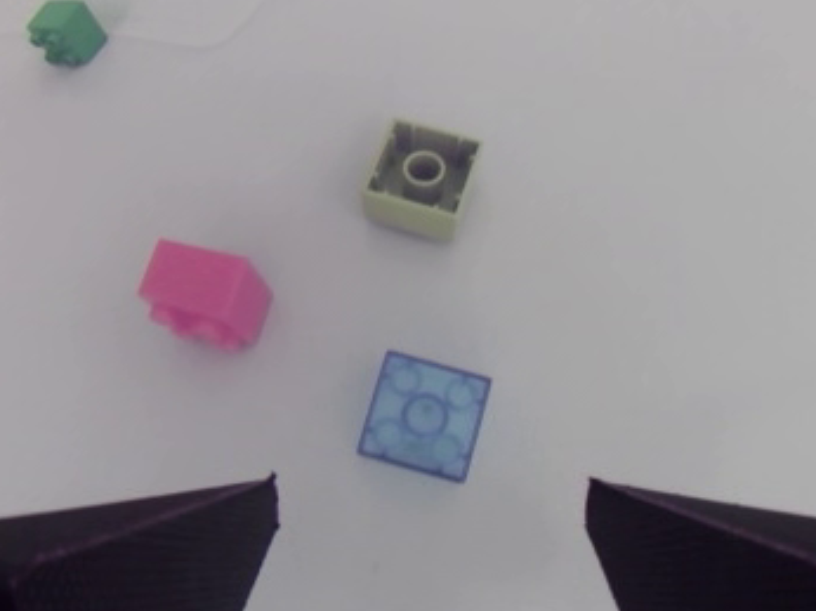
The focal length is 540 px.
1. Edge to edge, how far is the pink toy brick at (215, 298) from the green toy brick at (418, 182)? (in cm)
3.8
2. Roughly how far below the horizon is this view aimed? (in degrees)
72
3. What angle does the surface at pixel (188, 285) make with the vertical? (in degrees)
88
